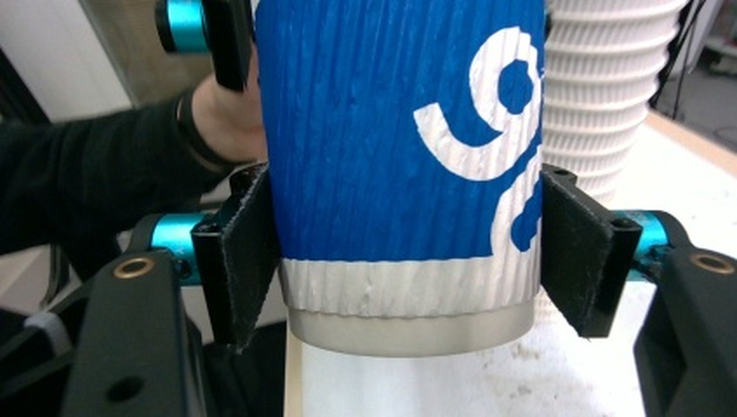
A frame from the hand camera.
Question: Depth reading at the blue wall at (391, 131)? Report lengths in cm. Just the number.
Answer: 7.5

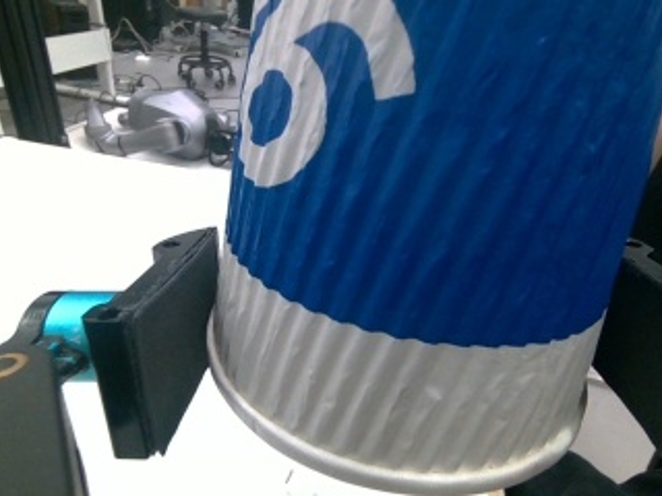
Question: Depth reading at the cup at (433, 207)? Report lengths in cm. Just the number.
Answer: 5.3

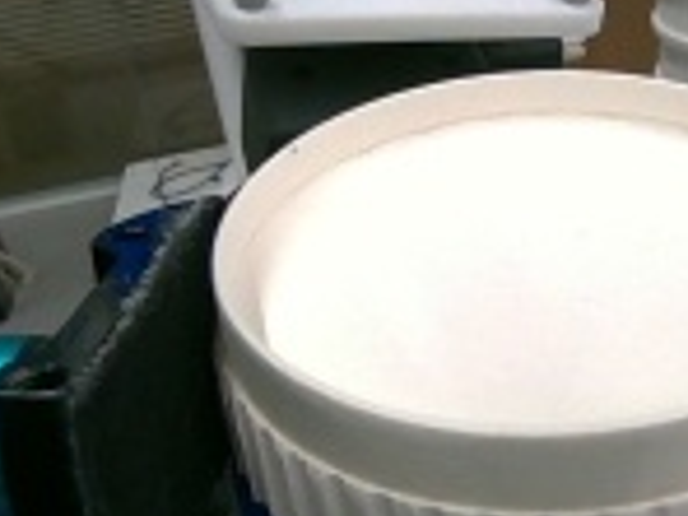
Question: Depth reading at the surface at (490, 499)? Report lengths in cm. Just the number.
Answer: 7.0

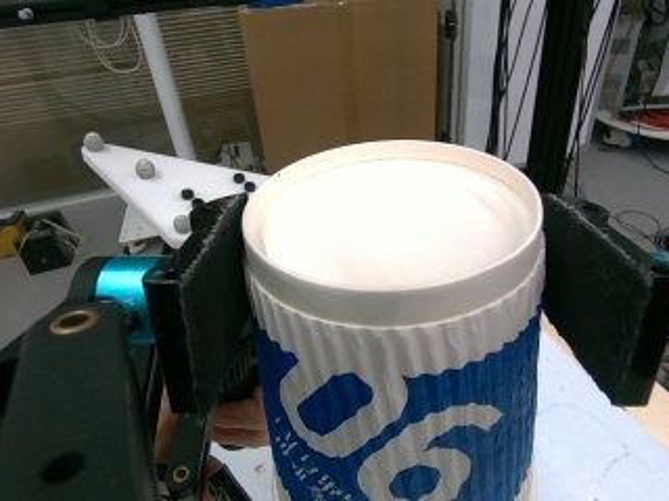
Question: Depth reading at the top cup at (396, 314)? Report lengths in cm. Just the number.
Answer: 7.3

